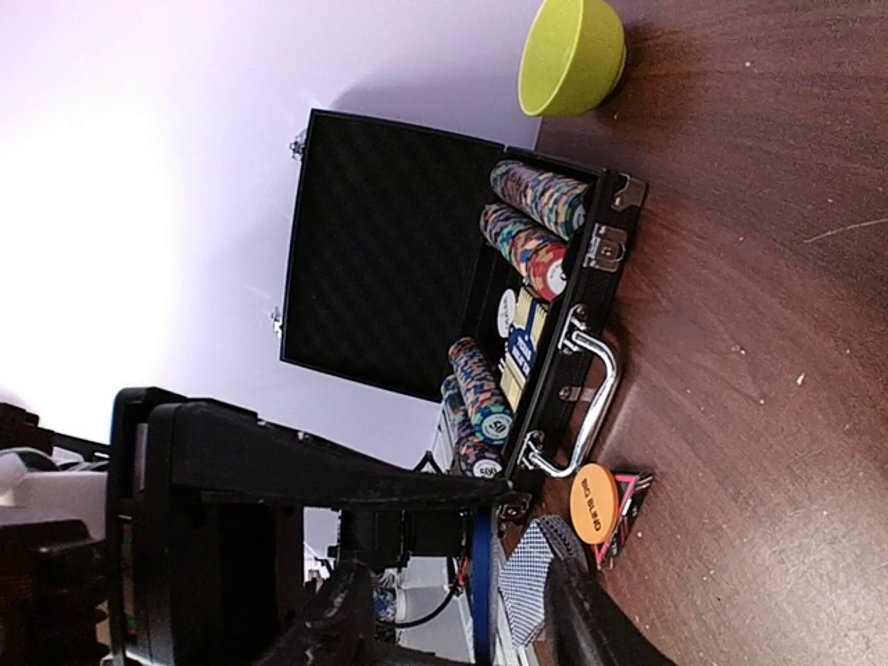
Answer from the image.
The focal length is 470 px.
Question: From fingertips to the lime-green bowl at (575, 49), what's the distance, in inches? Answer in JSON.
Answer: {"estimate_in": 11.6}

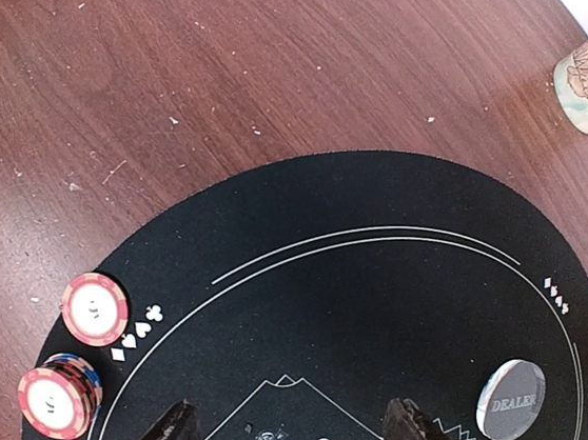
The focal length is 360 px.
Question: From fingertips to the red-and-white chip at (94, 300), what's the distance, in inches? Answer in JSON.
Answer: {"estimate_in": 5.1}

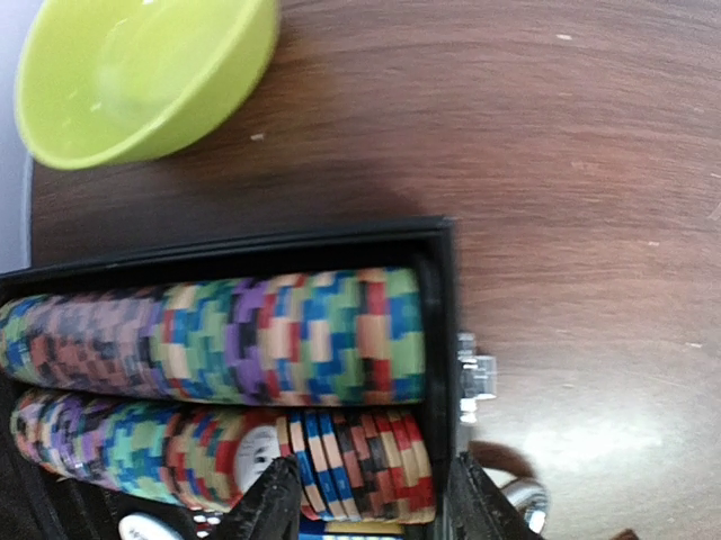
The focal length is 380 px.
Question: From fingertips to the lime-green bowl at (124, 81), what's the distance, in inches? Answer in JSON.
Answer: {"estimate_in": 7.1}

